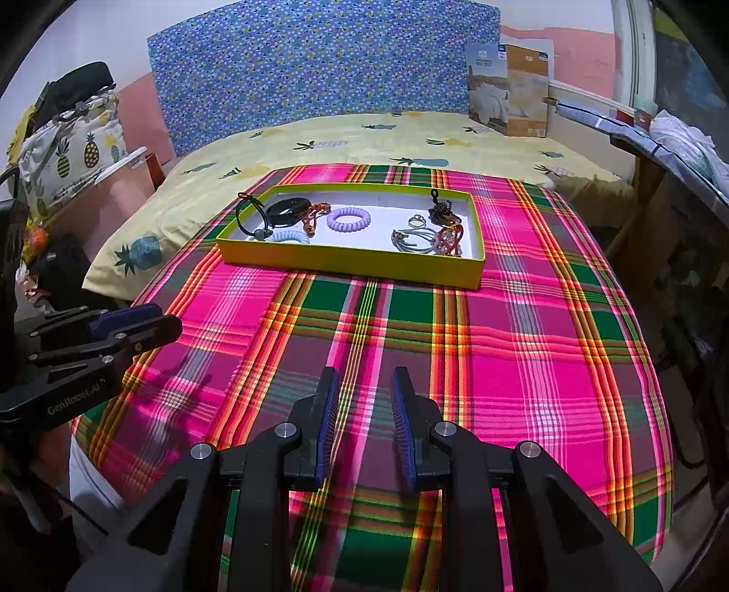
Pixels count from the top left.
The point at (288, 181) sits 45.7cm from the camera.
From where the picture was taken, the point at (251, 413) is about 17.3cm away.
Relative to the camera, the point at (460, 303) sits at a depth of 23.3cm.
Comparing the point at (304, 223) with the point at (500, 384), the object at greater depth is the point at (304, 223).
